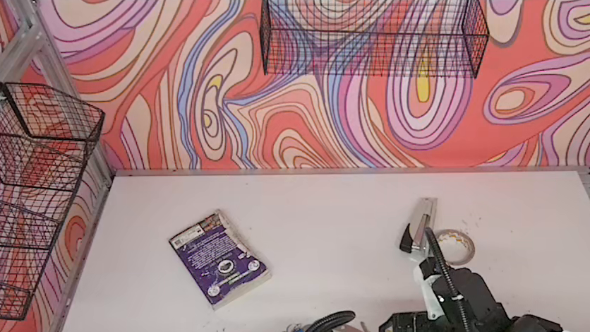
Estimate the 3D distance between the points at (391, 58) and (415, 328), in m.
0.586
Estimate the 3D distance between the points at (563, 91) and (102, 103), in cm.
100.7
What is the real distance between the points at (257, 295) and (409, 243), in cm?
33.1
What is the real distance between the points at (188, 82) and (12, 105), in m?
0.345
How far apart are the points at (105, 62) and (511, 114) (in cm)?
88.0
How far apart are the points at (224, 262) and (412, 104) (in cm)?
53.9
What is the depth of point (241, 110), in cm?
115.5
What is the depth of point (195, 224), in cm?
110.4
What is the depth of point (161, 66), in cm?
106.2
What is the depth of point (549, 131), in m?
1.218
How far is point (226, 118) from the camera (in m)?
1.170
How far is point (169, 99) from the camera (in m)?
1.125
